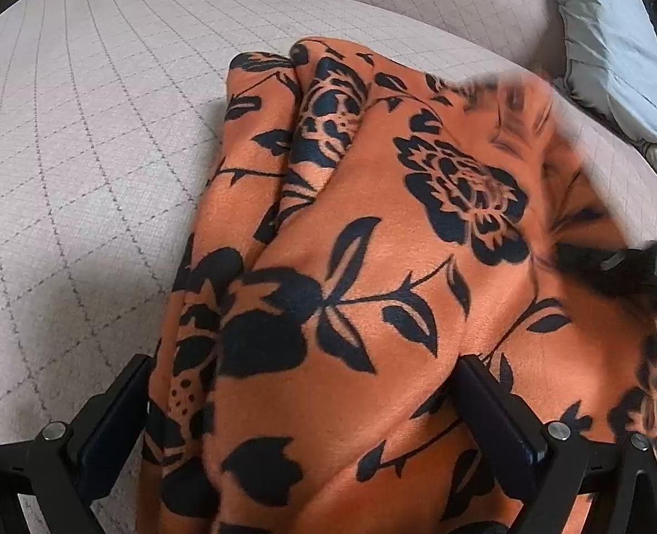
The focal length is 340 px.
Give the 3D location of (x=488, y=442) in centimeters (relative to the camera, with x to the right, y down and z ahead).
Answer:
(4.7, 5.0, 8.2)

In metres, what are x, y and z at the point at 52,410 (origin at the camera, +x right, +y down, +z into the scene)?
(-0.120, 0.066, 0.106)

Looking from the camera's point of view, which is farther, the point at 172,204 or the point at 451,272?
the point at 172,204

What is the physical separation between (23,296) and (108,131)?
12.7 cm

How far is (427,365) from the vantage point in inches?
3.55

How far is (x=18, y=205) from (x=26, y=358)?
0.100 m

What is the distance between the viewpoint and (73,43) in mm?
238

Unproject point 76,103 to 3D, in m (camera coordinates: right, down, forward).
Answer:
(-0.196, -0.129, 0.194)

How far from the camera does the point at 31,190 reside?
0.152 m

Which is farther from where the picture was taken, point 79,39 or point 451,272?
point 79,39

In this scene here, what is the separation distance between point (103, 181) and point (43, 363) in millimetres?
111

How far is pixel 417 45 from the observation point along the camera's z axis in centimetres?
36.8

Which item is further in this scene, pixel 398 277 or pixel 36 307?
pixel 36 307

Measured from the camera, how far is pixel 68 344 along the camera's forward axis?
123 mm

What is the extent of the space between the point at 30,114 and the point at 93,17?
22.7cm

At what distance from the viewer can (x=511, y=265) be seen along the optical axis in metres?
0.117

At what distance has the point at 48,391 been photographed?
4.30 inches

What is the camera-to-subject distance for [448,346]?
9.6 centimetres

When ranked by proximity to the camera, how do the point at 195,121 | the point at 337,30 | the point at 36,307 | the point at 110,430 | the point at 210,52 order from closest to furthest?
the point at 110,430 → the point at 36,307 → the point at 195,121 → the point at 210,52 → the point at 337,30

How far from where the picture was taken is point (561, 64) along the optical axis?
1.571 feet

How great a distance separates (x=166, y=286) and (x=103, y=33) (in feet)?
1.100

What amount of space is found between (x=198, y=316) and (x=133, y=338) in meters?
0.065

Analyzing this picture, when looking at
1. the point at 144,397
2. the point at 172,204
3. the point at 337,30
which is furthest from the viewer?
the point at 337,30
